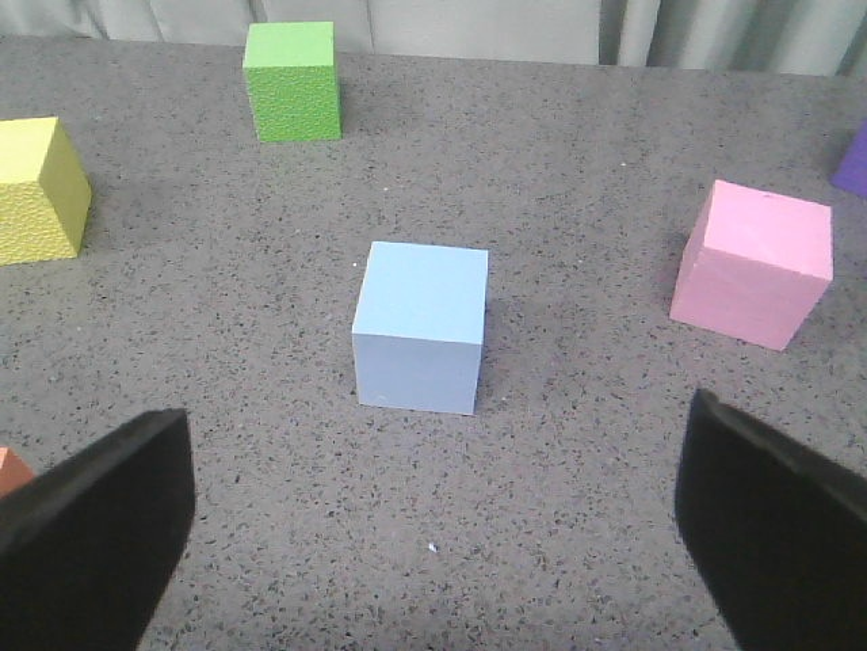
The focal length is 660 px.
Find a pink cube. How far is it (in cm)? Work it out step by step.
Pixel: (756, 265)
Endpoints: (736, 336), (778, 196)
Apparent size = sqrt((778 - 736)^2 + (336 - 196)^2) = 146 px
Real size: about 8.0 cm
Depth = focal length * real size / apparent size = 660 * 8.0 / 146 = 36.2 cm
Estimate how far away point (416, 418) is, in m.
0.342
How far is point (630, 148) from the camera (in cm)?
50.0
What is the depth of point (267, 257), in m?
0.416
